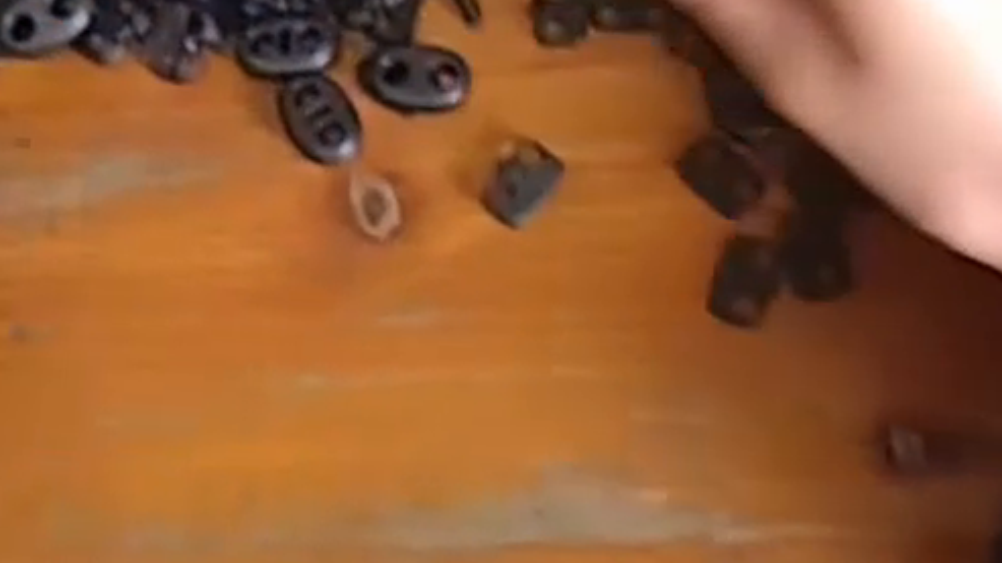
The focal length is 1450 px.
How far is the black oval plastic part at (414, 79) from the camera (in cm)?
31.8
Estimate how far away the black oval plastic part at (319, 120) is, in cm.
31.7
